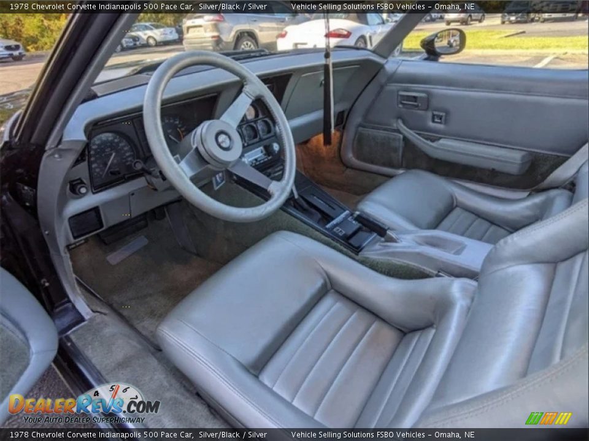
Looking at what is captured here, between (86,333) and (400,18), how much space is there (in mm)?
2067

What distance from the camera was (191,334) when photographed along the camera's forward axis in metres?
1.13

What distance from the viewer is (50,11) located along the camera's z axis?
102cm

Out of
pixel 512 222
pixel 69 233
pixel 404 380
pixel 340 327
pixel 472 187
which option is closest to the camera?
pixel 404 380

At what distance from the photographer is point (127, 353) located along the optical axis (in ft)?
4.58

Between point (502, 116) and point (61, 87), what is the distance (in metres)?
1.88

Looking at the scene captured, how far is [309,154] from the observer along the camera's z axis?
2.86 m

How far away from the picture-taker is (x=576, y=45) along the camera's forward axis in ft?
4.81

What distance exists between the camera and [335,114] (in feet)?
8.46

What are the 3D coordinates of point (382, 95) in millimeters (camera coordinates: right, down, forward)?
(513, -728, 2471)

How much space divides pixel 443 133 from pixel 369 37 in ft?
2.31

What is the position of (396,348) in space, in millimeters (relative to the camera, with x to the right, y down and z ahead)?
(287, 361, 1191)

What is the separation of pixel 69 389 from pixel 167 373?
37cm

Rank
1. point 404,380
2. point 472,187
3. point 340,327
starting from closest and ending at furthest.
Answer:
point 404,380, point 340,327, point 472,187

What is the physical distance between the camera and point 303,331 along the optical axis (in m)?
1.21

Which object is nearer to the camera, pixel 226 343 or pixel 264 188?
pixel 226 343

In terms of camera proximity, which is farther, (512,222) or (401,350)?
(512,222)

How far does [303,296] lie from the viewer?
50.1 inches

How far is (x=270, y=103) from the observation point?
151 centimetres

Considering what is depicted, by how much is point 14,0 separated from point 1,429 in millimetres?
1231

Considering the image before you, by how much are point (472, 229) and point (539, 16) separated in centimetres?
84

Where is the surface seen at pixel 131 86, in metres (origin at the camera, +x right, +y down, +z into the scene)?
(-0.58, -0.48, 1.52)
